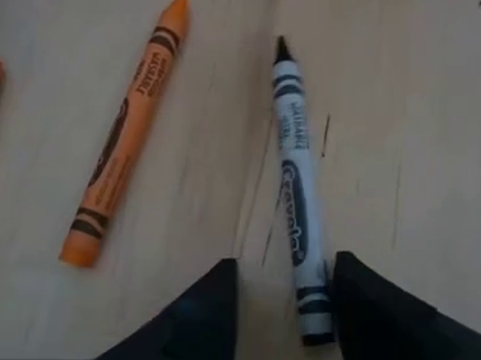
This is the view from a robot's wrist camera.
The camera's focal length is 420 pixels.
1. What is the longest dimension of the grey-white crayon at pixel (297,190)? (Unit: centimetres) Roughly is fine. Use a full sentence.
The longest measurement of the grey-white crayon at pixel (297,190) is around 9 cm.
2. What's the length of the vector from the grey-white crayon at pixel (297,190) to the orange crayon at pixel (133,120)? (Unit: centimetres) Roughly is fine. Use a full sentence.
From the grey-white crayon at pixel (297,190) to the orange crayon at pixel (133,120) it is 5 cm.
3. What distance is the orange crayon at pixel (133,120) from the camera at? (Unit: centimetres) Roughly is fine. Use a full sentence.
The z-distance from the camera to the orange crayon at pixel (133,120) is 11 cm.
